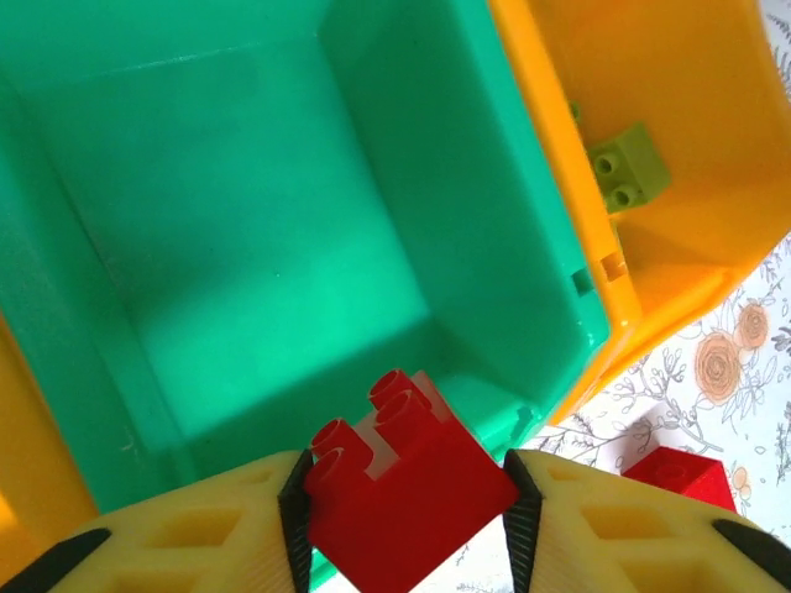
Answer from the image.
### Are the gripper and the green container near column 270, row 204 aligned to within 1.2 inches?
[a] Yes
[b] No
b

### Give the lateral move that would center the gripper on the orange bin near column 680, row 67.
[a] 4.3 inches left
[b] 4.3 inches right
b

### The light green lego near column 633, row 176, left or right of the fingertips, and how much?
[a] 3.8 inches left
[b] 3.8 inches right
b

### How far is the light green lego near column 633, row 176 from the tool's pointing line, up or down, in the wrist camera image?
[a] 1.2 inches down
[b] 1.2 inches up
b

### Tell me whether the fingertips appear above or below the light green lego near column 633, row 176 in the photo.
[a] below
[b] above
a

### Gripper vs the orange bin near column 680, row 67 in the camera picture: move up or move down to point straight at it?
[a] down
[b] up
b

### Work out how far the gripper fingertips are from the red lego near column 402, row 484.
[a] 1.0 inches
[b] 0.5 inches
b

